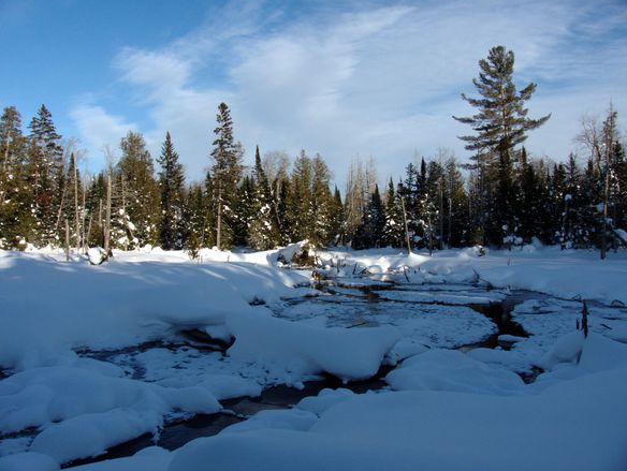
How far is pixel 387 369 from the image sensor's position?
8.05 meters

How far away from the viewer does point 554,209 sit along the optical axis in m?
34.7

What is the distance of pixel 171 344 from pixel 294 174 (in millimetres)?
43797

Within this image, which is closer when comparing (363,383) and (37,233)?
(363,383)

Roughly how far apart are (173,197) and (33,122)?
15.6m

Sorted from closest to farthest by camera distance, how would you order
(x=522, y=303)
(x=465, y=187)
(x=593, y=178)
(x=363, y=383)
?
(x=363, y=383) < (x=522, y=303) < (x=593, y=178) < (x=465, y=187)

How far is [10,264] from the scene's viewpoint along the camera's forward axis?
1278 cm

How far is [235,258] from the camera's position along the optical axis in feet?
114

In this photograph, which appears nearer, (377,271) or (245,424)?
(245,424)

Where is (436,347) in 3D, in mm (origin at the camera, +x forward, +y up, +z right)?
(9758, -2714, 2986)

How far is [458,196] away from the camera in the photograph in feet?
148

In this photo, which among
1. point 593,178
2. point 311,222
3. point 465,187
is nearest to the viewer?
point 593,178

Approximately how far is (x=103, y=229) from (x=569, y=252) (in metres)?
39.8

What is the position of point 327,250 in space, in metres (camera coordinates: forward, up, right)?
(48.17, -1.81, 1.73)

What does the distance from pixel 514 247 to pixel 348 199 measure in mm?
26431

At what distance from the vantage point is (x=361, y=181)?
6240 centimetres

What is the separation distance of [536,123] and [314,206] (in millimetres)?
22632

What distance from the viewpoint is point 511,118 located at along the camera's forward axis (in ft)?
123

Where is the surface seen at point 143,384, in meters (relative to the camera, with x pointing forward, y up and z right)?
(6.26, -2.33, -2.65)

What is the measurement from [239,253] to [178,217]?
38.8 feet

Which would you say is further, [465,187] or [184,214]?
[465,187]

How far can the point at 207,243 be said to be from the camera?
1486 inches

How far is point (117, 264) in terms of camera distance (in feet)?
49.0
